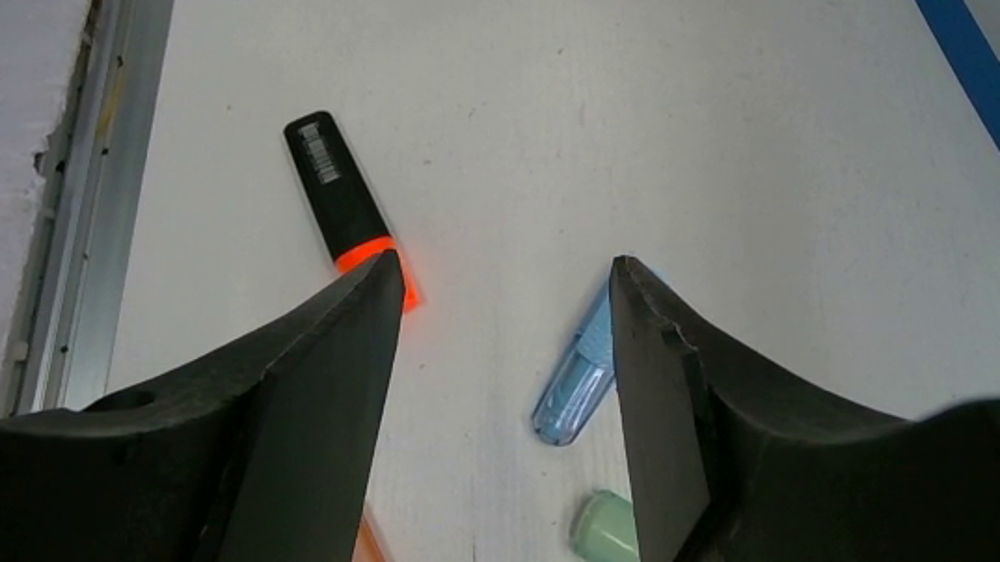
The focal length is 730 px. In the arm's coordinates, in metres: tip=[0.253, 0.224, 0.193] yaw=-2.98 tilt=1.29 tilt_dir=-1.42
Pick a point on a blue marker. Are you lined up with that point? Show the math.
Blue marker: at (581, 378)
Spot straight below the gripper: (493, 394)
Offset right in the image ≈ 0.036 m
Offset up in the image ≈ 0.005 m
Image right, in the arm's axes = (cos(yaw), sin(yaw)) = (cos(-2.98), sin(-2.98)) = (-0.987, -0.161)
Image up, in the arm's axes = (-sin(yaw), cos(yaw)) = (0.161, -0.987)
Move = offset right * image right + offset up * image up = 0.036 * (-0.987, -0.161) + 0.005 * (0.161, -0.987) = (-0.035, -0.011) m
New position = tip + move = (0.253, 0.224) + (-0.035, -0.011) = (0.218, 0.213) m
Distance to move = sqrt((-0.035)^2 + (-0.011)^2) = 0.037 m
Lined up (within 0.02 m)? 0.037 >= 0.02, so no
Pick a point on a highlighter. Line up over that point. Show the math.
Highlighter: at (354, 229)
Spot straight below the gripper: (493, 394)
Offset right in the image ≈ -0.063 m
Offset up in the image ≈ 0.067 m
Image right, in the arm's axes = (cos(yaw), sin(yaw)) = (cos(-2.98), sin(-2.98)) = (-0.987, -0.161)
Image up, in the arm's axes = (-sin(yaw), cos(yaw)) = (0.161, -0.987)
Move = offset right * image right + offset up * image up = -0.063 * (-0.987, -0.161) + 0.067 * (0.161, -0.987) = (0.073, -0.056) m
New position = tip + move = (0.253, 0.224) + (0.073, -0.056) = (0.326, 0.168) m
Distance to move = sqrt(0.073^2 + (-0.056)^2) = 0.092 m
Lined up already (within 0.02 m)? 0.092 >= 0.02, so no
